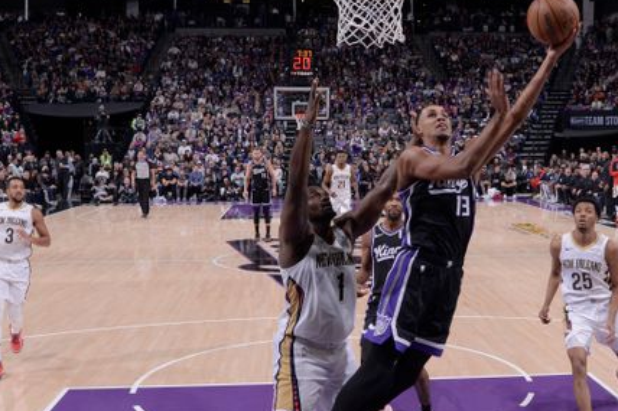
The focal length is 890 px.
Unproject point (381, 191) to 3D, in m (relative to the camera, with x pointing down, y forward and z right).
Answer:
(-0.06, 4.02, 0.33)

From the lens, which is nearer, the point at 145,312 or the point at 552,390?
the point at 552,390

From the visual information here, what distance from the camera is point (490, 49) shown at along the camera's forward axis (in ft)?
125

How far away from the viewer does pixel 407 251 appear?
414cm

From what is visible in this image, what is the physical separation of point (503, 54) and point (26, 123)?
63.7 feet

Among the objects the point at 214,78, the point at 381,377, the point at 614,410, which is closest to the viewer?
the point at 381,377

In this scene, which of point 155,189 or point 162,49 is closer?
point 155,189

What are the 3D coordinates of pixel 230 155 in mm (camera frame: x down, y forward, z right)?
(-1711, 30667, -2656)

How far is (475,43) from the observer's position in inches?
1520

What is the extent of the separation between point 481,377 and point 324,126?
84.2 feet

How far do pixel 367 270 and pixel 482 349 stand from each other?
2841mm

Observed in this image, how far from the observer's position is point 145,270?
14.5 metres

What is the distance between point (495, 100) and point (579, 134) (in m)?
29.7

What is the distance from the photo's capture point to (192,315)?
10.8 metres

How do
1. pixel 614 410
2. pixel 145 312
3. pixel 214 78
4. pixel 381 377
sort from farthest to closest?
pixel 214 78, pixel 145 312, pixel 614 410, pixel 381 377

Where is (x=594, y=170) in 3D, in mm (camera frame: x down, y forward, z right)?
(-937, 23713, 7690)

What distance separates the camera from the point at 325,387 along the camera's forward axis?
428cm

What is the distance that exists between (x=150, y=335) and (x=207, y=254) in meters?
6.52

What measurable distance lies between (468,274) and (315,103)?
10.1 metres

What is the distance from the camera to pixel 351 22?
10501mm

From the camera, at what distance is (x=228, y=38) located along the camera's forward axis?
39.3m

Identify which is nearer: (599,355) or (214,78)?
(599,355)

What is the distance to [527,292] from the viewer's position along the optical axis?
39.8 feet
